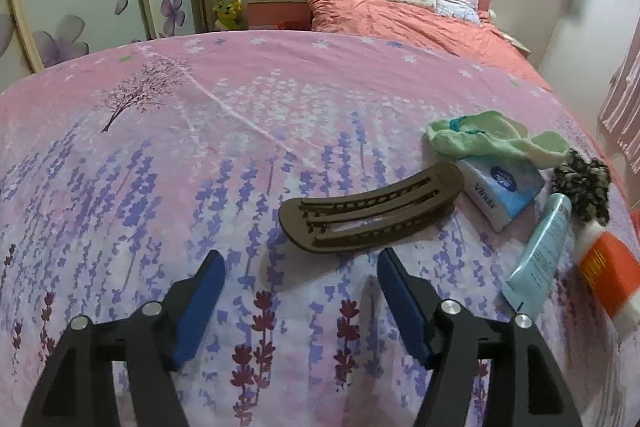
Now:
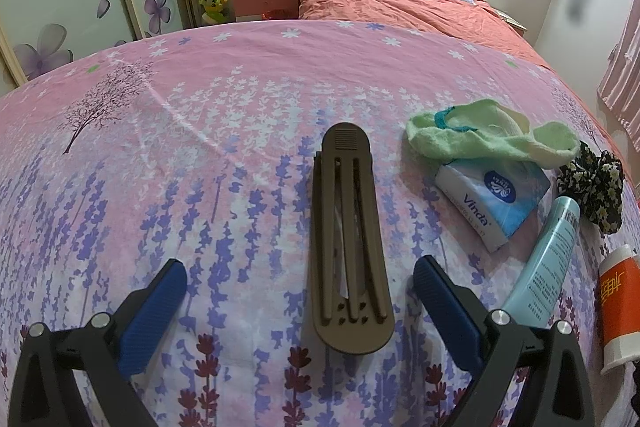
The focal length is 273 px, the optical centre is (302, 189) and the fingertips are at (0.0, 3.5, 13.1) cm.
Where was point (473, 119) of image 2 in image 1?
[481, 127]
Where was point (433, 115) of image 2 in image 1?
[448, 121]
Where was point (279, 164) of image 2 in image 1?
[323, 152]
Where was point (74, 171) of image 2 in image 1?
[116, 147]
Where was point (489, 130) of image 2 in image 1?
[494, 135]
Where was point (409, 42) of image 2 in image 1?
[425, 60]
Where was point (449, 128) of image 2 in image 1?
[462, 131]
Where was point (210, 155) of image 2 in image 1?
[261, 140]
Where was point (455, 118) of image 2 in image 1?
[466, 126]
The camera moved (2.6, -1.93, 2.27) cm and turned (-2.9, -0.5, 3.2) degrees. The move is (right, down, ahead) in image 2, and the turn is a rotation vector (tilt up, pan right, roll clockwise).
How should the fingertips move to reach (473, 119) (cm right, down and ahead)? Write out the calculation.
In image 1: (481, 127)
Lens distortion: too large to triangulate
Estimated depth ≈ 15.0 cm
Right of the camera ≈ 11.3 cm
Down from the camera ≈ -4.6 cm
Offset = (right, down, depth) − fingertips = (11.3, -4.6, 15.0) − (0.0, 3.5, 13.1) = (11.3, -8.1, 1.9) cm
Between the fingers? no
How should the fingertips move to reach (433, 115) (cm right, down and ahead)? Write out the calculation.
In image 1: (448, 121)
Lens distortion: too large to triangulate
Estimated depth ≈ 15.6 cm
Right of the camera ≈ 8.4 cm
Down from the camera ≈ -4.8 cm
Offset = (right, down, depth) − fingertips = (8.4, -4.8, 15.6) − (0.0, 3.5, 13.1) = (8.4, -8.3, 2.5) cm
Between the fingers? no
